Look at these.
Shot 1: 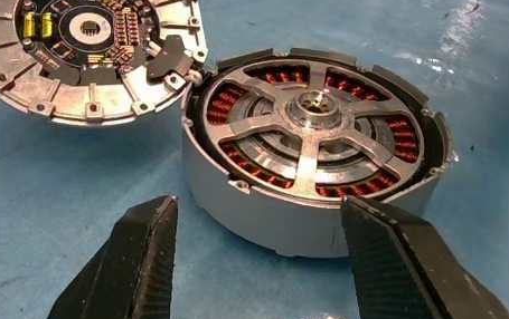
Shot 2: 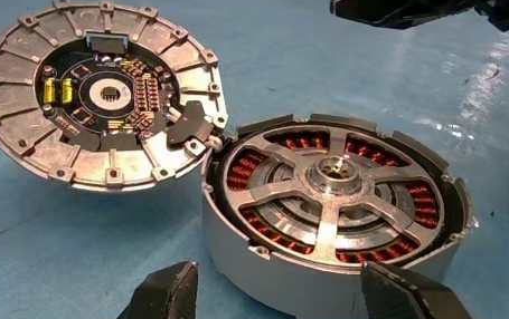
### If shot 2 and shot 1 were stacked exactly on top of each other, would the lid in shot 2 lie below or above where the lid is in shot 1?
Below

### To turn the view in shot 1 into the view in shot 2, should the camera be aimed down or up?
Up

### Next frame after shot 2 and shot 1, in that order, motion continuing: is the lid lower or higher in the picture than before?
Higher

